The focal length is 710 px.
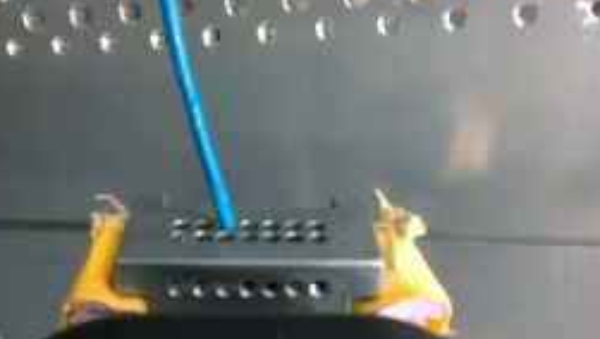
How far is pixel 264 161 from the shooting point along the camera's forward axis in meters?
0.251

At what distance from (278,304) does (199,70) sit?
0.490 feet

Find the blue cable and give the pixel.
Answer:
[190, 82]

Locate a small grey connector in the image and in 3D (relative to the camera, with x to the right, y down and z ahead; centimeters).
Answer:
[245,254], at (-0.9, 1.4, 11.4)

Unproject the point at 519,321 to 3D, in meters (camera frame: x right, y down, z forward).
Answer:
(0.072, 0.050, 0.240)

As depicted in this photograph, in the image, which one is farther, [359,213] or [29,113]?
[29,113]

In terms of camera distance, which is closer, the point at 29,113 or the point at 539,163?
the point at 539,163

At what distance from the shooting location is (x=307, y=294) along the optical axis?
11.4cm

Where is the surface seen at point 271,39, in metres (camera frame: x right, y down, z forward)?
(-0.010, -0.044, 0.242)

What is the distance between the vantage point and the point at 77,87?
263 mm

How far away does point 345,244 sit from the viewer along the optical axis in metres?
0.117

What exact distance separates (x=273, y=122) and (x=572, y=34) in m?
0.096

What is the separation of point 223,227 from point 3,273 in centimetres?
20.5

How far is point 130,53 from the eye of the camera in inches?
10.05

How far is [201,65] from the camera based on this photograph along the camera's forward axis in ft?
0.818

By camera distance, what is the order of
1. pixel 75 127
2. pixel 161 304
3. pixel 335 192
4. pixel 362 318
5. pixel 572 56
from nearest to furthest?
pixel 362 318
pixel 161 304
pixel 572 56
pixel 335 192
pixel 75 127

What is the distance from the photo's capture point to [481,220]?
23.7 centimetres

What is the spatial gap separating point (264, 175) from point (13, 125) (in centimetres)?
10.4

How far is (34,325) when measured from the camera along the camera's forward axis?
291 mm
